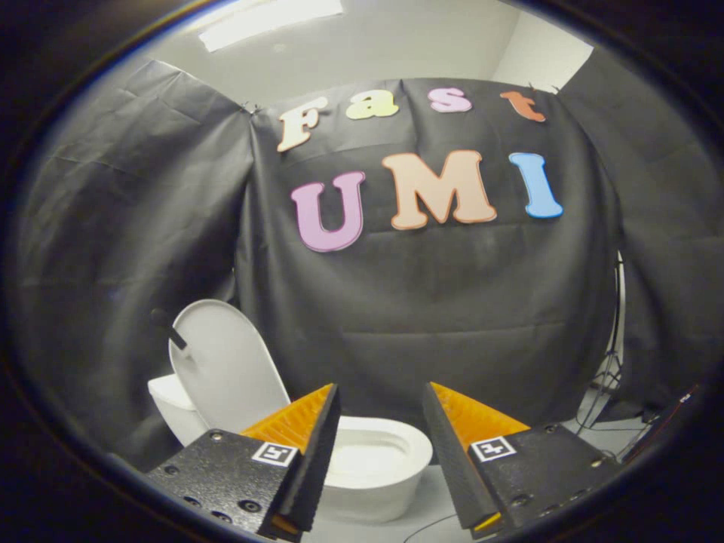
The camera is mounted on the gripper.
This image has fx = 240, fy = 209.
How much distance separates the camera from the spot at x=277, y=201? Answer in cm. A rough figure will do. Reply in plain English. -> The distance from the camera to the spot at x=277, y=201 is 94 centimetres.
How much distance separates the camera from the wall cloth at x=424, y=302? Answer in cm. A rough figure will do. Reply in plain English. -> The distance from the camera to the wall cloth at x=424, y=302 is 71 centimetres.
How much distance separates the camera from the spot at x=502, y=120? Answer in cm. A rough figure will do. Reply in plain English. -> The distance from the camera to the spot at x=502, y=120 is 69 centimetres.
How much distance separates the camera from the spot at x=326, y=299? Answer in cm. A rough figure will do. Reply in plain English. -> The distance from the camera to the spot at x=326, y=299 is 80 centimetres.
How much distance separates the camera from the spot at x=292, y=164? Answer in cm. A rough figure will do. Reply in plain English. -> The distance from the camera to the spot at x=292, y=164 is 95 centimetres.
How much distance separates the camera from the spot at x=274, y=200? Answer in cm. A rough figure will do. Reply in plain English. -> The distance from the camera to the spot at x=274, y=200 is 95 centimetres.
